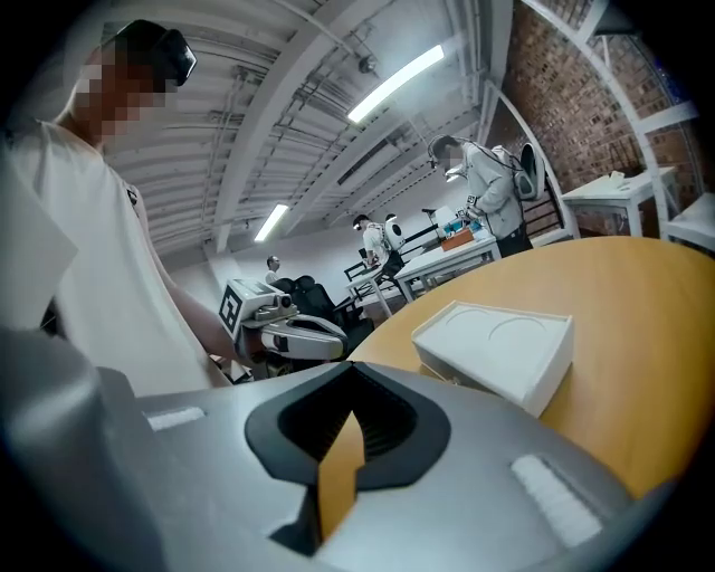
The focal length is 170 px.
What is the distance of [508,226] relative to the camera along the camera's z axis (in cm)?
83.0

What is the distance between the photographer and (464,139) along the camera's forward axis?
32.51 inches

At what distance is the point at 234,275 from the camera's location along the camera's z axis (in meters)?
3.123

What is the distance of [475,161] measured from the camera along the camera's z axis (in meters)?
0.800

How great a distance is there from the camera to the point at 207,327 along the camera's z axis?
293mm

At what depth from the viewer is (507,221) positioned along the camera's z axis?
824 millimetres

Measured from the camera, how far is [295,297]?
1522mm

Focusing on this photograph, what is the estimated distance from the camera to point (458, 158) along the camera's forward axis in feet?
3.023

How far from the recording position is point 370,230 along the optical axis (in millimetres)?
2333

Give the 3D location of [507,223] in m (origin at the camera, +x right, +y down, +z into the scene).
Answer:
(0.950, -0.371, 0.828)
